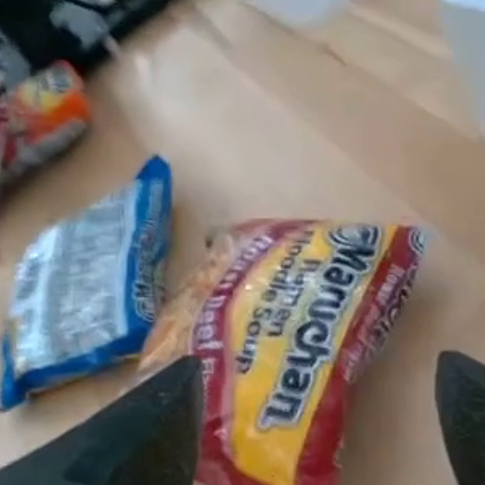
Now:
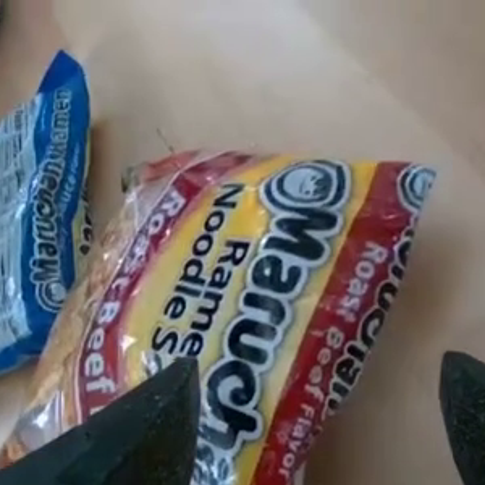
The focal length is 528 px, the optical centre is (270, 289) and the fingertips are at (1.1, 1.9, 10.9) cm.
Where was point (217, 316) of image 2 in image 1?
[300, 298]
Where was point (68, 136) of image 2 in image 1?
[161, 208]
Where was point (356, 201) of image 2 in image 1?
[385, 243]
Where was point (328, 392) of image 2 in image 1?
[369, 343]
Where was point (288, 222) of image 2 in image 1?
[345, 250]
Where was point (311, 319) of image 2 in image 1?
[360, 301]
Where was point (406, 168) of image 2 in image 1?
[413, 230]
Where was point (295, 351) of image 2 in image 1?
[351, 317]
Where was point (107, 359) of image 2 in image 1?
[218, 327]
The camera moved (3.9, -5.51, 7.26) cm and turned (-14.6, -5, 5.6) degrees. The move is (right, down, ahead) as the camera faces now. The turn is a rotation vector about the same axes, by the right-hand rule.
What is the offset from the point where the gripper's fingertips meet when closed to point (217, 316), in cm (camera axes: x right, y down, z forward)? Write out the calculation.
Same point in image 1: (300, 298)
Lens distortion: small
Corrected for the turn = (300, 298) rotated by (14.6, 5, -5.6) degrees = (342, 155)
Disparity in y = 155 - 316 = -161 px
Pixels from centre = 155 - 289 = -134 px
Depth = (focal length · move down - pixels from centre · move ahead) / disparity = (528 · (-5.51) - (-134) · 7.26) / (-161) = (-2909.28 - (-972.84)) / (-161) = -1936.44 / (-161) = 12.0 cm
Right of the camera = (x - centre x) · depth / focal length = (217 - 270) · 12.0 / 528 = -1.2 cm
Down from the camera = (y - centre y) · depth / focal length = (316 - 289) · 12.0 / 528 = 0.6 cm
Offset = (right, down, depth) - fingertips = (-1.2, 0.6, 12.0) - (1.1, 1.9, 10.9) = (-2.3, -1.3, 1.1) cm
Between the fingers? maybe
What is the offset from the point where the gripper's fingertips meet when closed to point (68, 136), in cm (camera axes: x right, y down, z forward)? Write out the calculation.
Same point in image 1: (161, 208)
Lens distortion: small
Corrected for the turn = (161, 208) rotated by (14.6, 5, -5.6) degrees = (188, 74)
Disparity in x = 188 - 68 = 120 px
Pixels from centre = 188 - 270 = -82 px
Depth = (focal length · move right - pixels from centre · move ahead) / disparity = (528 · 3.9 - (-82) · 7.26) / 120 = (2059.2 - (-595.32)) / 120 = 2654.52 / 120 = 22.1 cm
Right of the camera = (x - centre x) · depth / focal length = (68 - 270) · 22.1 / 528 = -8.5 cm
Down from the camera = (y - centre y) · depth / focal length = (136 - 289) · 22.1 / 528 = -6.4 cm
Offset = (right, down, depth) - fingertips = (-8.5, -6.4, 22.1) - (1.1, 1.9, 10.9) = (-9.6, -8.3, 11.2) cm
Between the fingers? no
